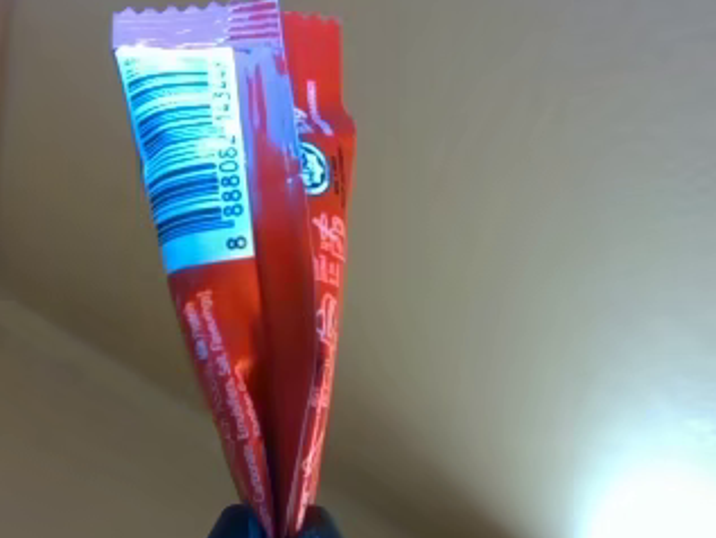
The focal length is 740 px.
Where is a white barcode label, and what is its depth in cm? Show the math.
Position in the image: (181, 89)
Edges: (174, 51), (216, 260)
Apparent span = sqrt((216 - 174)**2 + (260 - 51)**2) = 213 px
Real span ~ 2.9 cm
Depth = focal length * real span / apparent span = 740 * 2.9 / 213 = 10.1 cm
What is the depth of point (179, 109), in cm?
9.6
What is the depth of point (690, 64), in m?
0.21
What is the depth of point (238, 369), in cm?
8.9
